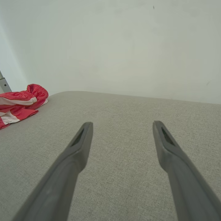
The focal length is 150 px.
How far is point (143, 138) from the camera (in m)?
0.27
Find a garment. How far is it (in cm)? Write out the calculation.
Pixel: (8, 107)
Edges: (1, 94), (12, 122)
Size in the image = √((12 − 1)² + (122 − 94)²) = 30 px
True size ≈ 8.1 cm
Distance from the camera = focal length × true size ÷ size in the image = 150 × 8.1 ÷ 30 = 40.5 cm
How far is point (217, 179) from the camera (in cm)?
18.8
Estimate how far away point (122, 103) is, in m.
0.42
